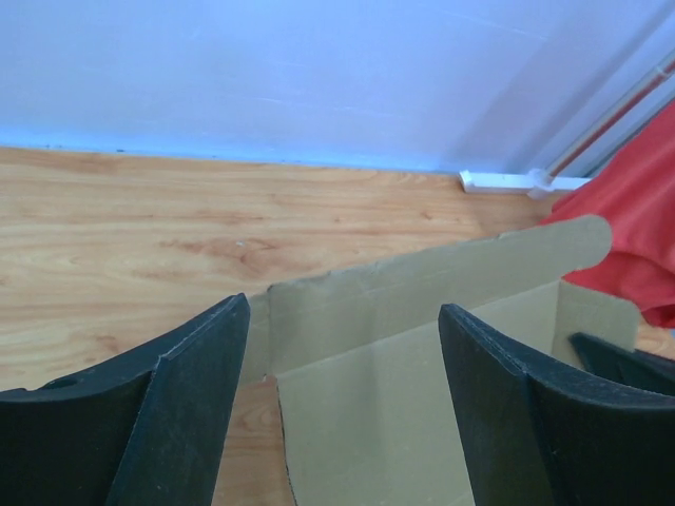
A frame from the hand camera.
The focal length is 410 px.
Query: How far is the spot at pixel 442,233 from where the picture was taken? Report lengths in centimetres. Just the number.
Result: 61.5
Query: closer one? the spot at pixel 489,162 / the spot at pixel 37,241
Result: spot at pixel 37,241
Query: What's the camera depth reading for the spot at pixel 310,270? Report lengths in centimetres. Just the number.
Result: 49.8
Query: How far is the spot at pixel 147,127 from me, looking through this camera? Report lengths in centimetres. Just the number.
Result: 49.3
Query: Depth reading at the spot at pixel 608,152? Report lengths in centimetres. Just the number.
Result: 76.7
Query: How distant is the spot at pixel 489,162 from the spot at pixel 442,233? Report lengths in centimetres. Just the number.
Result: 21.2
